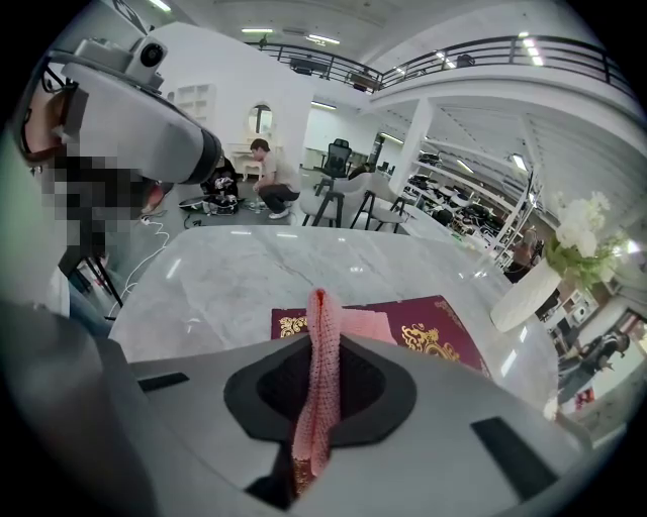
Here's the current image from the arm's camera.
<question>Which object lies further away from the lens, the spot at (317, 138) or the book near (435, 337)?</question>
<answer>The spot at (317, 138).</answer>
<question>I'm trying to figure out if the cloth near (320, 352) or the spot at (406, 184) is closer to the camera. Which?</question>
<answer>The cloth near (320, 352).</answer>
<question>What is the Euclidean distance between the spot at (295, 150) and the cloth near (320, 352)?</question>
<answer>Around 12 feet.</answer>
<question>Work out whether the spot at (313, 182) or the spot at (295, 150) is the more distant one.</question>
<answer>The spot at (313, 182).</answer>
